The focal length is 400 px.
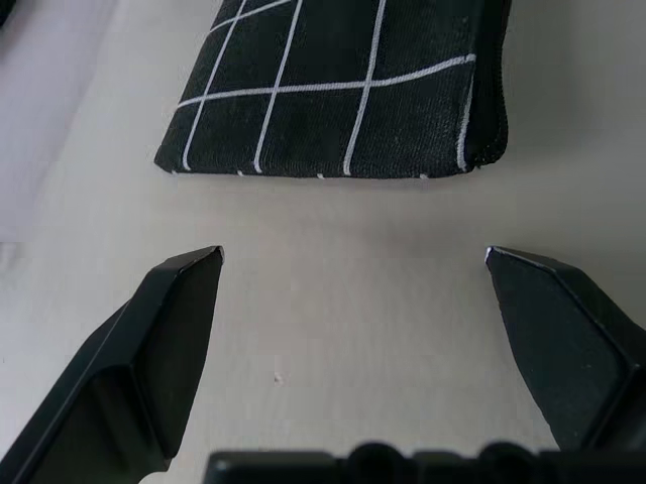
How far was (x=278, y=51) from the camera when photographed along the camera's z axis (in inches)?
5.78

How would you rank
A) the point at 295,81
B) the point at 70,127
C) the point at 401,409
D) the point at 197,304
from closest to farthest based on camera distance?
1. the point at 197,304
2. the point at 401,409
3. the point at 295,81
4. the point at 70,127

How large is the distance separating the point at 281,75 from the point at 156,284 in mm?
99

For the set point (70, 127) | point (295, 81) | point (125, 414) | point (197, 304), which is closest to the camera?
point (125, 414)

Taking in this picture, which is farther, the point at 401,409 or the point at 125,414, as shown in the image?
the point at 401,409

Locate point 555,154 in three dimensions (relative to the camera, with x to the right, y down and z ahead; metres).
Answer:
(0.060, -0.023, 0.102)

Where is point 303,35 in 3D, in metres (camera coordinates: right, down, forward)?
(-0.007, -0.075, 0.143)

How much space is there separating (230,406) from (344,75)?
111 mm

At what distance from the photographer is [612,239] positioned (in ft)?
0.309

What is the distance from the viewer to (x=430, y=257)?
11.2cm

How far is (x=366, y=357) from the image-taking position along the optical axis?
0.113 meters

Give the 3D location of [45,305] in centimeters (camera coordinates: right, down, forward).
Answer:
(-12.5, 2.8, 17.8)

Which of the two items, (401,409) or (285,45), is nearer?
(401,409)

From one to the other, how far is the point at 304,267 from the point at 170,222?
6.4 cm

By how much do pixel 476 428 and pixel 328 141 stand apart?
3.52 inches

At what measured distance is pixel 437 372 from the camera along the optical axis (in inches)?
4.07

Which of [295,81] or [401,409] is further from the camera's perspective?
[295,81]

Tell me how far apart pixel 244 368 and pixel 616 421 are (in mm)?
97

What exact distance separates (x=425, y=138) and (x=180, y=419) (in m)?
0.088

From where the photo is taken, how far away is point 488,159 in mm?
105

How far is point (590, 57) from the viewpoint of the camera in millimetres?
106

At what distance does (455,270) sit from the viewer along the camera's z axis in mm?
108

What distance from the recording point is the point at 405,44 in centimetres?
11.7
